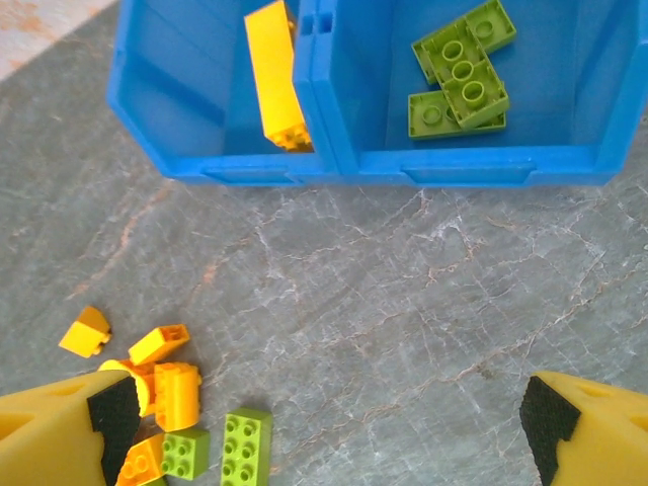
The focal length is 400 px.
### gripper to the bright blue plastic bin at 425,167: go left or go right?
right

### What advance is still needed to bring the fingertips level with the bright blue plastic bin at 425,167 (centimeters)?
16.3 centimeters

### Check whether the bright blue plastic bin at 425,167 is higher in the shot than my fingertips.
yes

